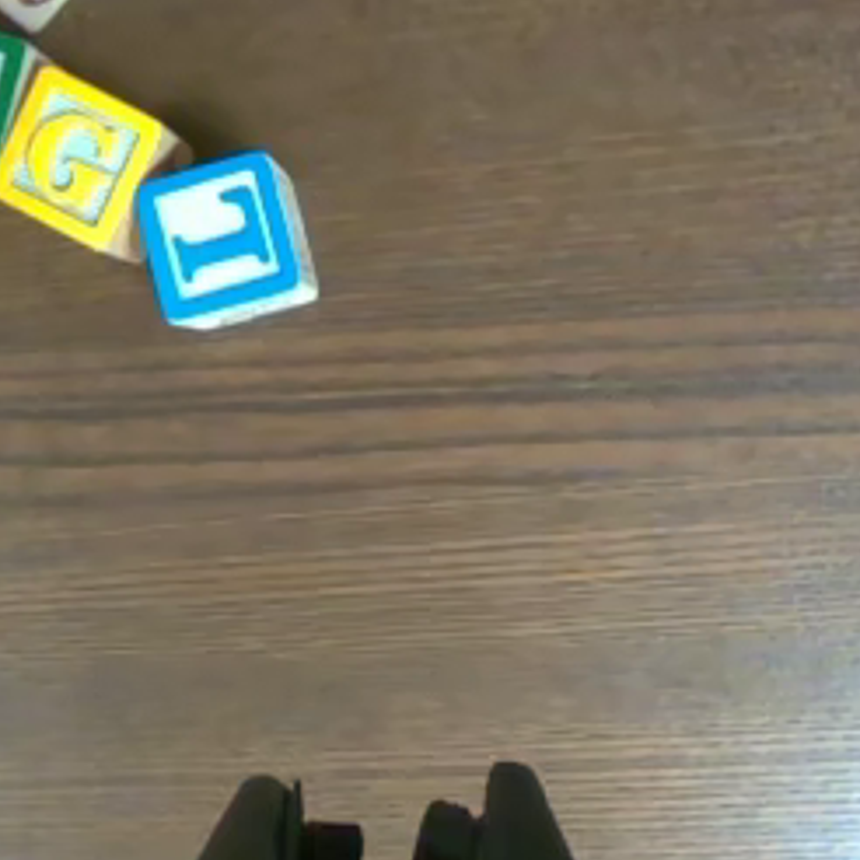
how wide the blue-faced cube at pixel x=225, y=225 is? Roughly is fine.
The breadth of the blue-faced cube at pixel x=225, y=225 is about 3 cm.
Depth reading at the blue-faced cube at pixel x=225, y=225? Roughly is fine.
The depth of the blue-faced cube at pixel x=225, y=225 is 24 cm.
